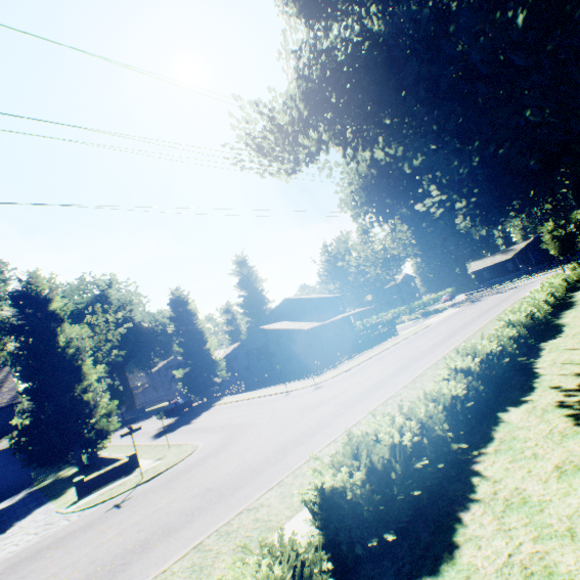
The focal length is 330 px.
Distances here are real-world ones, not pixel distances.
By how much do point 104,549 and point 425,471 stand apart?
955cm

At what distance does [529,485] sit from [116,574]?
9525 mm

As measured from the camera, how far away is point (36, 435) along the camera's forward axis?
24.0 meters

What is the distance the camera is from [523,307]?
58.4 feet

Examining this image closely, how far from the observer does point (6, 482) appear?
25670mm

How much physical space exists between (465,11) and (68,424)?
103ft

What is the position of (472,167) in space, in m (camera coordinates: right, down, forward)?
(6.33, -4.26, 11.17)

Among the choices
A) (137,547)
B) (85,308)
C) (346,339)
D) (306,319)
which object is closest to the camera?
(137,547)

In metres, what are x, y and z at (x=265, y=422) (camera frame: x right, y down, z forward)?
(-1.35, 7.44, 18.55)

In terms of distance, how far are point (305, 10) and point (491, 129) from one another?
21.2 ft

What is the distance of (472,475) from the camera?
690cm

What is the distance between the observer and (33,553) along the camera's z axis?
1156 cm

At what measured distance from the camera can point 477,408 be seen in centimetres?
972

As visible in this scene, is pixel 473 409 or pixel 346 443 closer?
pixel 346 443

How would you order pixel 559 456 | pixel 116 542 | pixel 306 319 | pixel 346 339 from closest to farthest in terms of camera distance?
pixel 559 456 < pixel 116 542 < pixel 306 319 < pixel 346 339

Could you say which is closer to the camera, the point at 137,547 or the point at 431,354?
the point at 137,547

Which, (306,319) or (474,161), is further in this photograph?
(306,319)

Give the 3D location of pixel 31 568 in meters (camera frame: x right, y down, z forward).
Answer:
(-7.97, 8.57, 10.42)

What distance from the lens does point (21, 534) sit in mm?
14202

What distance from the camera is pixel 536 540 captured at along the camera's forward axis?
4.80 meters

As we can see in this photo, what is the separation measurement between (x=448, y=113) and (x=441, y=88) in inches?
63.5

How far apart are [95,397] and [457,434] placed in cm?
2724

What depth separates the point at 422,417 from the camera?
8075 mm
